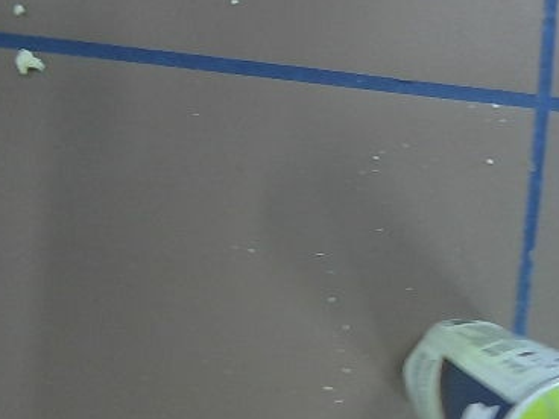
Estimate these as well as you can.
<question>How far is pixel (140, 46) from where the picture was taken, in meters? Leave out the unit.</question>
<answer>0.471</answer>
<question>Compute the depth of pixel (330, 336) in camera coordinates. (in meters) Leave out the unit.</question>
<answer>0.463</answer>
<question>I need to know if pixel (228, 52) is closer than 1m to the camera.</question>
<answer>yes</answer>
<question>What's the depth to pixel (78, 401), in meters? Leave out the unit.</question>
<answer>0.462</answer>
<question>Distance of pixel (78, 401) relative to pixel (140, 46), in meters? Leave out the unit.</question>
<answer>0.232</answer>
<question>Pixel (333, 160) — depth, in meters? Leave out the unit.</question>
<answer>0.468</answer>
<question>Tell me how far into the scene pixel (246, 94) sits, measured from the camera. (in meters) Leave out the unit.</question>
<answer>0.469</answer>
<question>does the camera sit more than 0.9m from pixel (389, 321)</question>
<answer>no</answer>
